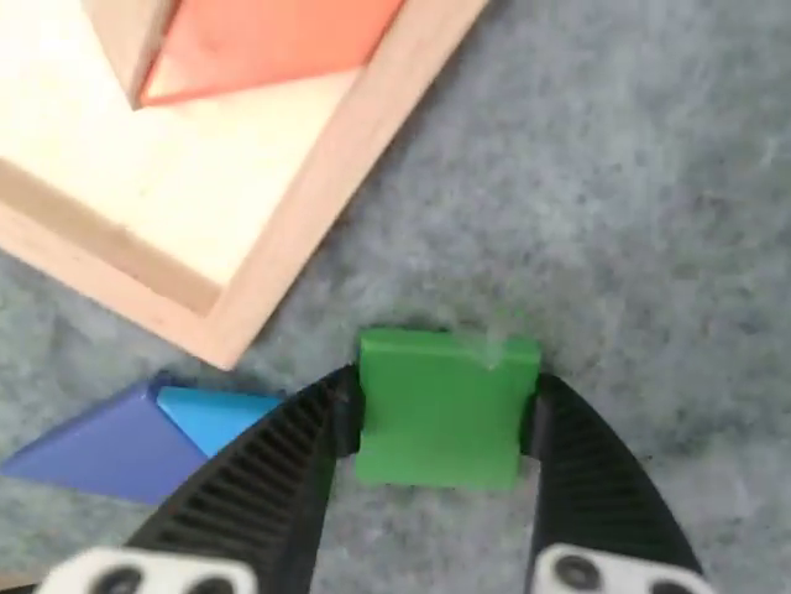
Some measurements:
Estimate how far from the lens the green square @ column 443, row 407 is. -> The distance from the camera to the green square @ column 443, row 407 is 11.4 cm.
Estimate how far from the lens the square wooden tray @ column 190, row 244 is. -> The distance from the camera to the square wooden tray @ column 190, row 244 is 10.6 cm.
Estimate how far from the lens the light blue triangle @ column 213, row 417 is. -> The distance from the camera to the light blue triangle @ column 213, row 417 is 11.9 cm.
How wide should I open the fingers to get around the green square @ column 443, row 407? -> Width-wise, the green square @ column 443, row 407 comes in at 3.2 cm.
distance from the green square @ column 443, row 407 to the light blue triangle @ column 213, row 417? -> The real-world distance between the green square @ column 443, row 407 and the light blue triangle @ column 213, row 417 is approximately 4.9 cm.
